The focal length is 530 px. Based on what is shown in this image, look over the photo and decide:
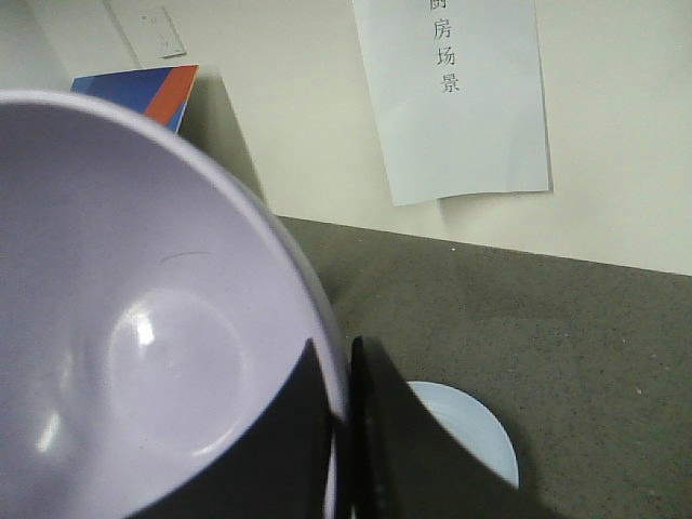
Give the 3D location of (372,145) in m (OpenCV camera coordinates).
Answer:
(0.041, -0.154, 0.843)

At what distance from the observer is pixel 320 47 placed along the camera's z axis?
79.2cm

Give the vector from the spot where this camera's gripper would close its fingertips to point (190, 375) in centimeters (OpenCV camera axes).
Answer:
(-4.9, 1.2, 4.7)

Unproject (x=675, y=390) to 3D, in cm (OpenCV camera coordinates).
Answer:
(32.5, 14.7, 53.1)

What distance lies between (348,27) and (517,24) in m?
0.24

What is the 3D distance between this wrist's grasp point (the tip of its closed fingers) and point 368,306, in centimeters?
67.5

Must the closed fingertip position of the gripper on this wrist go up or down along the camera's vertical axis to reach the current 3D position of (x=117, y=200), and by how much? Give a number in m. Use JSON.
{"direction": "up", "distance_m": 0.042}

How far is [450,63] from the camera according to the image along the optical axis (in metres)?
0.65

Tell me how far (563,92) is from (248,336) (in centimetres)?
56.5

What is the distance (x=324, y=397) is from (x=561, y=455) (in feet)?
1.65

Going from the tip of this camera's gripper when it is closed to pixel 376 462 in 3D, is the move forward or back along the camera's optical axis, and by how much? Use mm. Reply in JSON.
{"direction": "back", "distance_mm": 49}

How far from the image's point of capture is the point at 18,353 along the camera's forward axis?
0.17 m

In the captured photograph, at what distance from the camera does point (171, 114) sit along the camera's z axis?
0.95 meters

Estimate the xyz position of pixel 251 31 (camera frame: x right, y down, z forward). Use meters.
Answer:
(-0.153, -0.340, 0.860)

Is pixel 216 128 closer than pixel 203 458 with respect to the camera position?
No

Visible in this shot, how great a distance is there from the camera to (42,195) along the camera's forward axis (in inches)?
5.84

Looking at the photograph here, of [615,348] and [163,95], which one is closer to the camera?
[615,348]

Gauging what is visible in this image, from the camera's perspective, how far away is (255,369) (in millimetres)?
161

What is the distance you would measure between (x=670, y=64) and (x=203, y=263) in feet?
1.80

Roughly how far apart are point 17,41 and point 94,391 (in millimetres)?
1344

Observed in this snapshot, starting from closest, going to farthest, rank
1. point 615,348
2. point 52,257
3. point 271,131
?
point 52,257 → point 615,348 → point 271,131

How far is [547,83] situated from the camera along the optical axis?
615 mm

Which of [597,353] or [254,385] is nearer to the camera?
[254,385]

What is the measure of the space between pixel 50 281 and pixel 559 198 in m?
0.65

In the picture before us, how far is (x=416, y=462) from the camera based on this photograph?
7.0 cm

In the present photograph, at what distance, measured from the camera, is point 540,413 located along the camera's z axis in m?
0.56

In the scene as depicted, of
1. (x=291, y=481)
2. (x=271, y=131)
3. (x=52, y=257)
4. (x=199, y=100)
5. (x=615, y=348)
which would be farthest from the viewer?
(x=199, y=100)
